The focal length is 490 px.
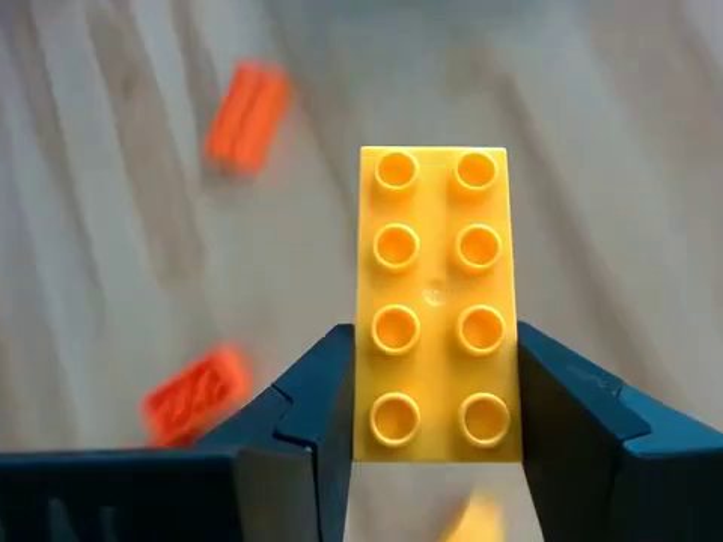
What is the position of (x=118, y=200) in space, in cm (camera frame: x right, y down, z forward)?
(-16.9, -4.9, 35.2)

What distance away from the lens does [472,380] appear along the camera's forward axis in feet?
0.283

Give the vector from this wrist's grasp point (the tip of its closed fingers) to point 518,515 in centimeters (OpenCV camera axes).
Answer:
(6.5, 11.0, 14.3)

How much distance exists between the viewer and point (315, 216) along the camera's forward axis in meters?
0.305

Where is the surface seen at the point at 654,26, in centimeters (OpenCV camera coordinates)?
(15.9, -13.3, 25.3)

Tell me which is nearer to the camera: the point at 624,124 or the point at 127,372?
the point at 624,124

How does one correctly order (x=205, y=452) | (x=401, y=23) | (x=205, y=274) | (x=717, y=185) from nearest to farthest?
(x=205, y=452) < (x=717, y=185) < (x=401, y=23) < (x=205, y=274)

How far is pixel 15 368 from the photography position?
1.197 ft

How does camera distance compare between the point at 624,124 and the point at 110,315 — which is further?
the point at 110,315

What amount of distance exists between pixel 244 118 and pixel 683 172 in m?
0.249

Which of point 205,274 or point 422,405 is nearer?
point 422,405

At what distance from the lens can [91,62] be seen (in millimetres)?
373

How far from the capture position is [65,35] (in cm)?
38.3

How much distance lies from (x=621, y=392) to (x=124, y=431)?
335mm

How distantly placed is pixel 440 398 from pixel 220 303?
0.255 m

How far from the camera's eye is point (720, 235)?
0.767ft

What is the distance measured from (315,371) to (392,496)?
221 millimetres

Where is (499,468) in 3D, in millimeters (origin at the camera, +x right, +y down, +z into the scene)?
(74, 105, 257)

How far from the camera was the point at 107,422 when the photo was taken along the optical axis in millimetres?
336

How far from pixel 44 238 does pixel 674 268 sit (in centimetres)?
41.0

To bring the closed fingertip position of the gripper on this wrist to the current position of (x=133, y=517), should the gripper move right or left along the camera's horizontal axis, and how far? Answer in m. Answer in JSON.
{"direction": "left", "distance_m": 0.035}

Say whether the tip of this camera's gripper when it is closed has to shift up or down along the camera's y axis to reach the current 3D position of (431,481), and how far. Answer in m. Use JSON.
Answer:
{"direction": "down", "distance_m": 0.097}

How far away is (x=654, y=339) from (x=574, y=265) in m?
0.054

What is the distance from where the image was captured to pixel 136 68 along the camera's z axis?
1.180ft

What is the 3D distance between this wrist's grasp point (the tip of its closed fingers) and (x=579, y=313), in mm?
173

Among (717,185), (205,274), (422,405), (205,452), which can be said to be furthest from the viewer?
(205,274)

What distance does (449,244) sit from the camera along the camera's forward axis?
3.66 inches
